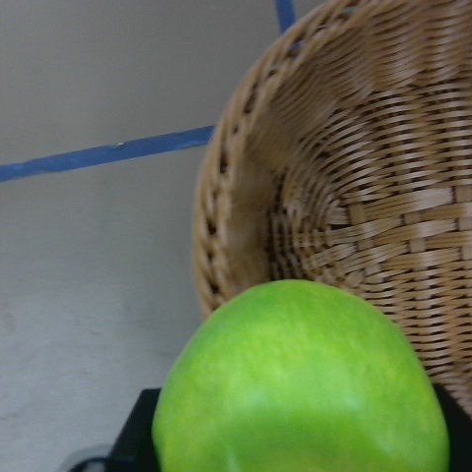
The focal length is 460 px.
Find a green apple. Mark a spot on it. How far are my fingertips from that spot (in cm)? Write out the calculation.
Where the fingertips would meet: at (289, 400), depth ≈ 16.0 cm
Green apple: at (298, 379), depth ≈ 13.5 cm
Forward = object depth − fingertip depth = 13.5 − 16.0 = -2.5 cm
Right of the fingertips ≈ 0.1 cm
Down from the fingertips ≈ -1.5 cm
Distance = √(forward² + right² + down²) = √((-2.5)² + 0.1² + (-1.5)²) = 2.9 cm
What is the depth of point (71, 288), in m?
0.270
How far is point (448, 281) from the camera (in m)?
0.272
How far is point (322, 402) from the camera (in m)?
0.135
